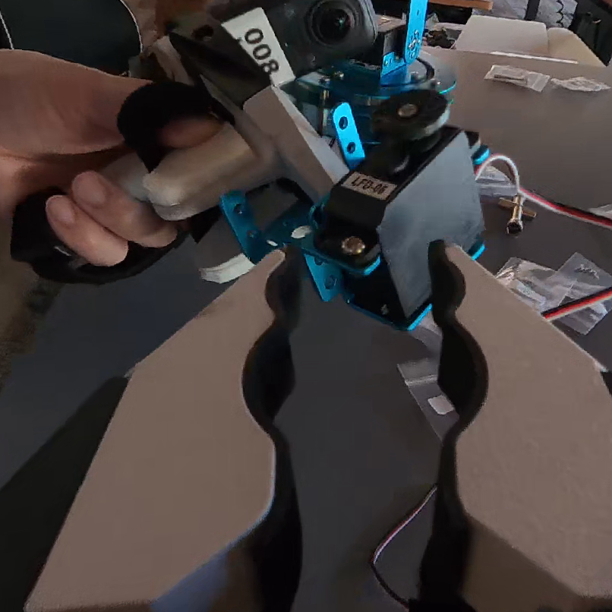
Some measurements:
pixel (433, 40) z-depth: 187 centimetres.
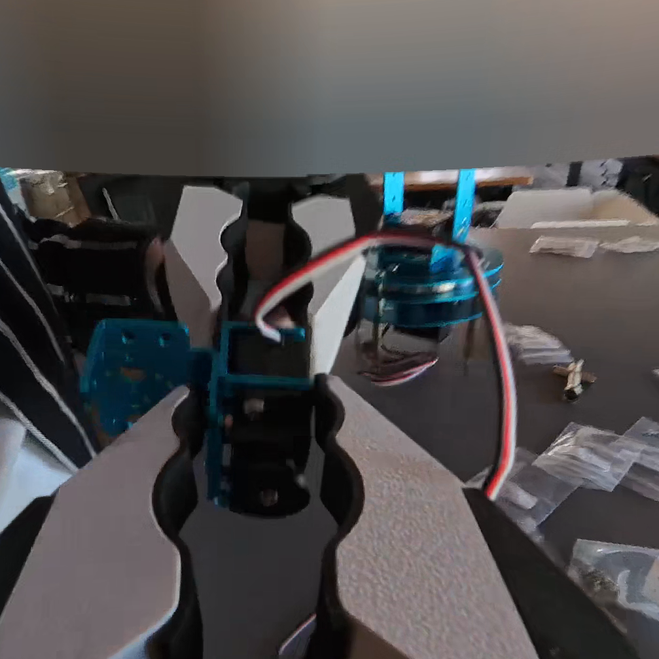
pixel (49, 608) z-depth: 6 centimetres.
